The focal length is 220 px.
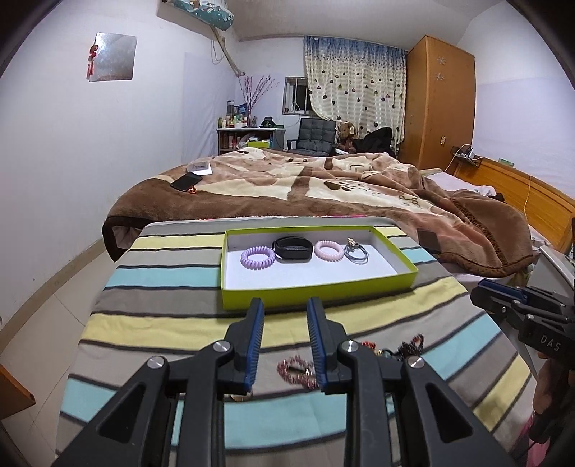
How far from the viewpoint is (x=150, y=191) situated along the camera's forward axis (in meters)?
0.696

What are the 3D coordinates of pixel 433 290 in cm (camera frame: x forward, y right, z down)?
(29.1, 23.9, 7.0)

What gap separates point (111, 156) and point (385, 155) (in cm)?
191.4

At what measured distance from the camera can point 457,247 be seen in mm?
556

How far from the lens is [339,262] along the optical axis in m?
0.350

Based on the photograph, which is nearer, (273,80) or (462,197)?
(462,197)

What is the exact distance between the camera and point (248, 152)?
1491 mm

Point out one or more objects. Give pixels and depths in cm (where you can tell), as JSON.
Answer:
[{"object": "phone", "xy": [186, 181], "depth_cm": 83.0}, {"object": "brown blanket", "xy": [323, 187], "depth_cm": 91.6}, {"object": "lime-green box", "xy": [230, 269], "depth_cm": 31.8}, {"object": "purple coil hair tie", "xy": [258, 254]}, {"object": "pink coil hair tie", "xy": [328, 250]}, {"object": "charm", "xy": [357, 253], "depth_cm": 37.5}]

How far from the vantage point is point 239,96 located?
2.402 meters

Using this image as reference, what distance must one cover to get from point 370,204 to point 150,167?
164.1 centimetres

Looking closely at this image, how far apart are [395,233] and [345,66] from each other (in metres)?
2.659

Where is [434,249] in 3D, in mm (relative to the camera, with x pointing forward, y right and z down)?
(569, 462, 8)

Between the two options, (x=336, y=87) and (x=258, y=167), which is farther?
(x=336, y=87)

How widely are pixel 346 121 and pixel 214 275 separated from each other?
2.649 m

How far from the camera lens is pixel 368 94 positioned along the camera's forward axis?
6.763 feet

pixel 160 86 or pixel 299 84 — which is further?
pixel 299 84

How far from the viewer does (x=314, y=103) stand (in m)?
2.227

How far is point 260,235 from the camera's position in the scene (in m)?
0.372
